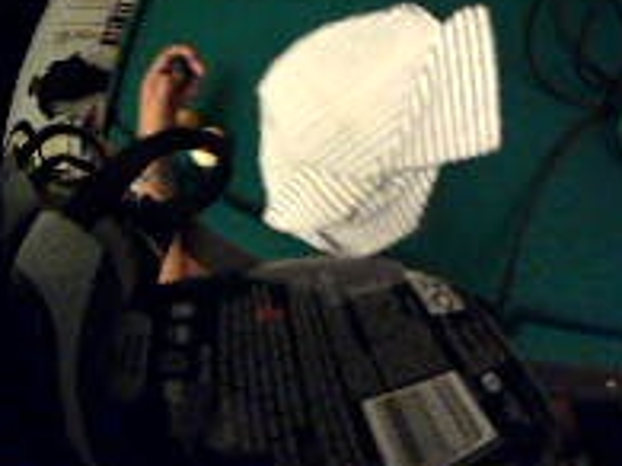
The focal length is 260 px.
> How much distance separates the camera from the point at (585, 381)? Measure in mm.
The camera is 196 millimeters from the point at (585, 381).
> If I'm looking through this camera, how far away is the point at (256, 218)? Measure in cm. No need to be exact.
38 centimeters.
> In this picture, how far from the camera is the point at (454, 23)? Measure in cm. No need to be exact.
16 centimeters, roughly.
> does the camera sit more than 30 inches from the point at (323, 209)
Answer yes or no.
No.
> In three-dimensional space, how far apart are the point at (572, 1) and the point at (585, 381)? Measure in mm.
537 millimeters or so.
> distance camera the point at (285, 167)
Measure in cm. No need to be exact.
It's about 32 centimeters away.
